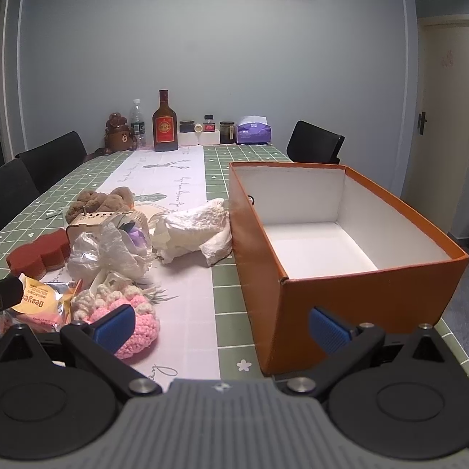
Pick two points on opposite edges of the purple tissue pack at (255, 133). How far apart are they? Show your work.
Physical size ≈ 14.9 cm
Endpoints: (236, 133), (271, 133)
Apparent size = 271 - 236 = 35 px
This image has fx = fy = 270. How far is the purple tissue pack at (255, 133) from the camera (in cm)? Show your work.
Depth = focal length · physical size / apparent size = 270 · 14.9 / 35 = 114.9 cm
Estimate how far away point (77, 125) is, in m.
1.06
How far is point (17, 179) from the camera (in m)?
0.57
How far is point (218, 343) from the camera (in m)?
0.26
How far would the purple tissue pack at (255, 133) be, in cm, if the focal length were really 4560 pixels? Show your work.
Depth = focal length · physical size / apparent size = 4560 · 14.9 / 35 = 1941.3 cm
